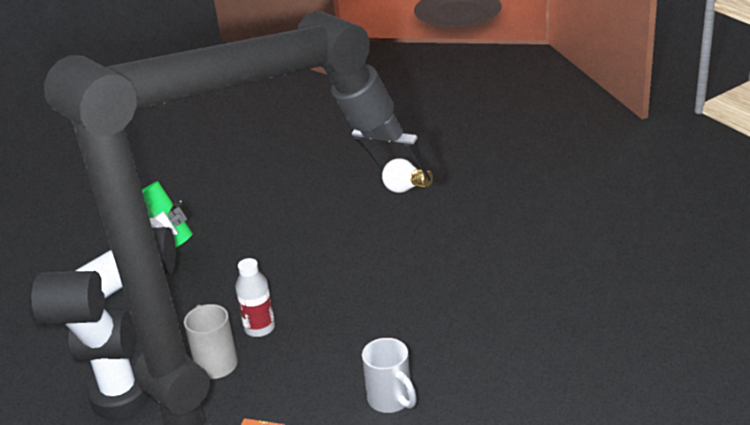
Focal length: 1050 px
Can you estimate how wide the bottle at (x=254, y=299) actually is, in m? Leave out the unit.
0.05
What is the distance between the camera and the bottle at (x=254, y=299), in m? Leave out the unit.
1.69
